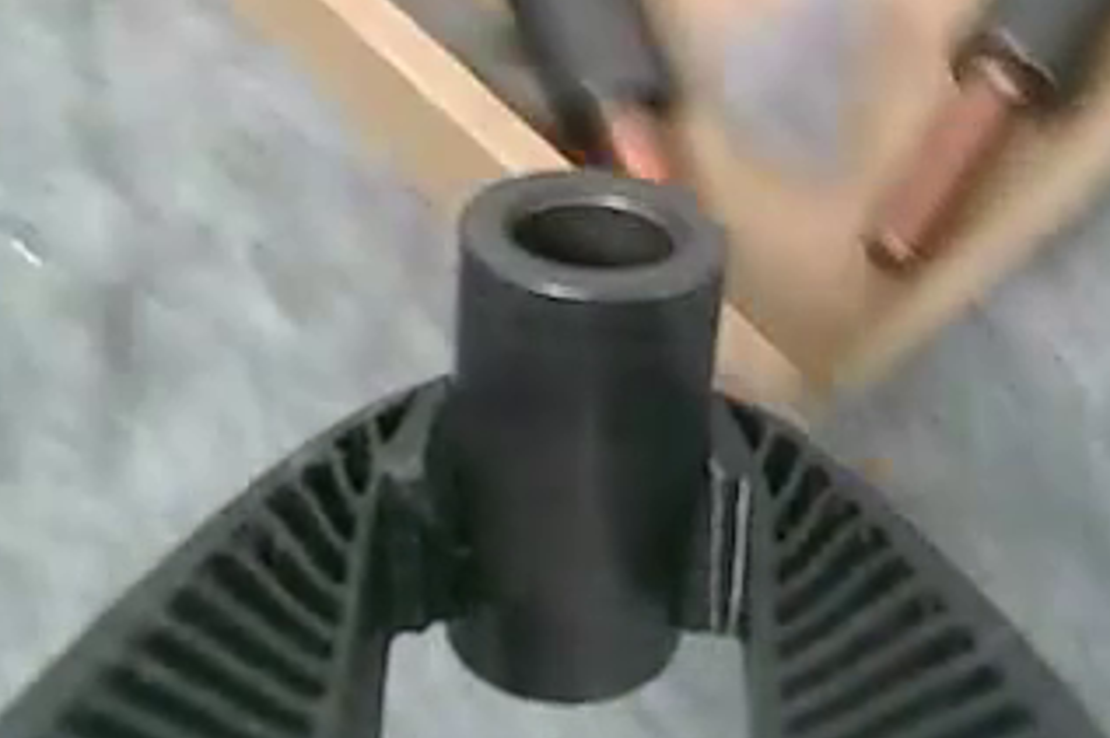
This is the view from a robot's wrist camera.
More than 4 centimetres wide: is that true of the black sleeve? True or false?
False

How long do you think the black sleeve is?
Roughly 4.0 centimetres

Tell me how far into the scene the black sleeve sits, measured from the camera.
Roughly 10.7 centimetres

